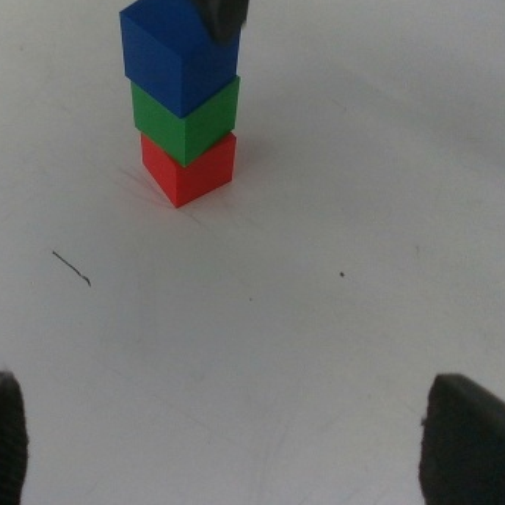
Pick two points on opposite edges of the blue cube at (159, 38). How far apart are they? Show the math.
Physical size ~ 7.3 cm
Edges: (124, 10), (222, 88)
Size in pixels = sqrt((222 - 124)**2 + (88 - 10)**2) = 125 px
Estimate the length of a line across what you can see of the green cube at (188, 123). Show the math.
Physical size ~ 6.6 cm
Edges: (137, 127), (235, 120)
Size in pixels = sqrt((235 - 137)**2 + (127 - 120)**2) = 98 px
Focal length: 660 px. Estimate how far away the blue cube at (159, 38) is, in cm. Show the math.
Depth = focal length * physical size / size in pixels = 660 * 7.3 / 125 = 38.5 cm
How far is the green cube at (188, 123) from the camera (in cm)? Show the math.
Depth = focal length * physical size / size in pixels = 660 * 6.6 / 98 = 44.4 cm
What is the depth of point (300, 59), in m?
0.562
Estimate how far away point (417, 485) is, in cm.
38.6
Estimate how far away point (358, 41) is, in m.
0.576
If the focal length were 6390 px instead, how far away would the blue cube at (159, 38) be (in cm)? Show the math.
Depth = focal length * physical size / size in pixels = 6390 * 7.3 / 125 = 373.2 cm
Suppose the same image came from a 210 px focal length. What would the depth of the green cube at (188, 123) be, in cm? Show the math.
Depth = focal length * physical size / size in pixels = 210 * 6.6 / 98 = 14.1 cm
